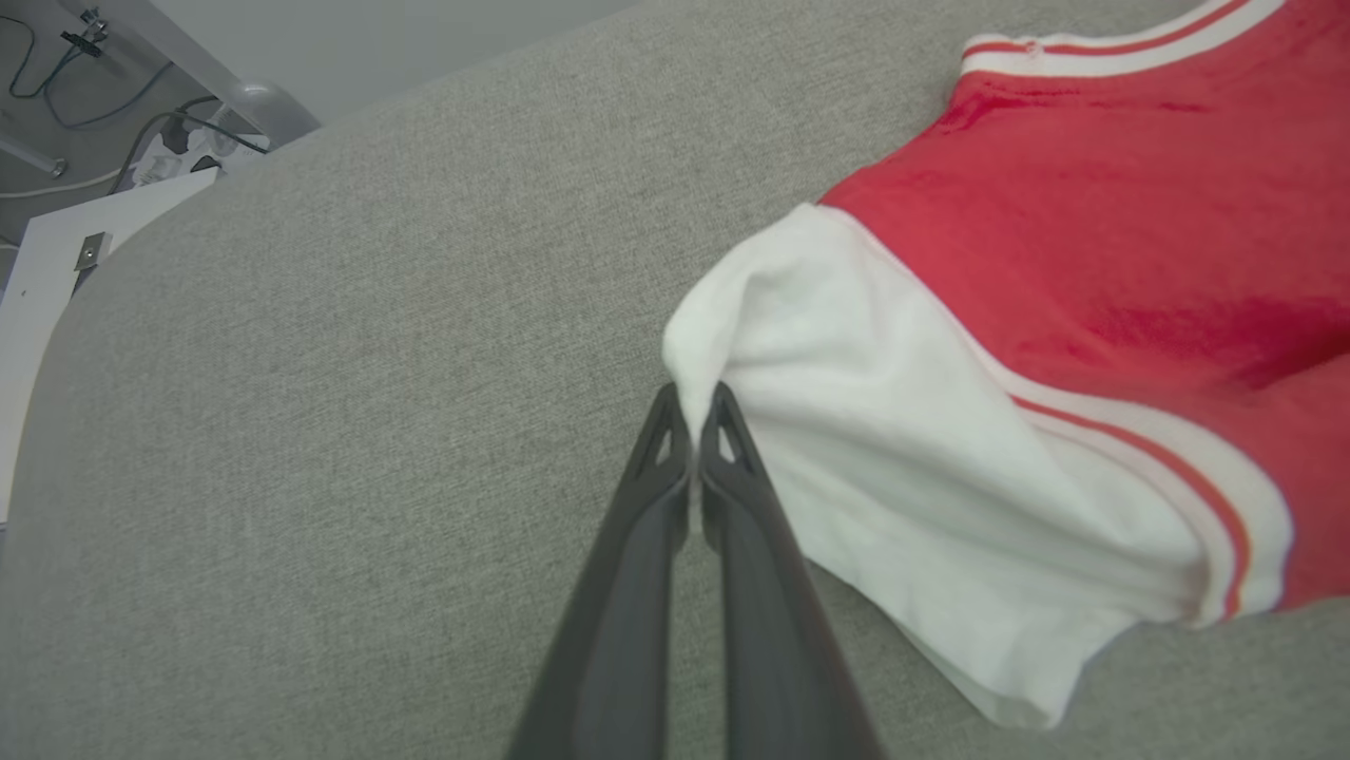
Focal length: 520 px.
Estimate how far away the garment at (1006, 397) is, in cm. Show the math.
Real size ~ 18.3 cm
Edges: (1006, 38), (1006, 723)
Apparent size = 723 - 38 = 685 px
Depth = focal length * real size / apparent size = 520 * 18.3 / 685 = 13.9 cm
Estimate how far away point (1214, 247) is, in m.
0.13
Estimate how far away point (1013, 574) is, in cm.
11.3
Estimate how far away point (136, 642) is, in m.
0.15
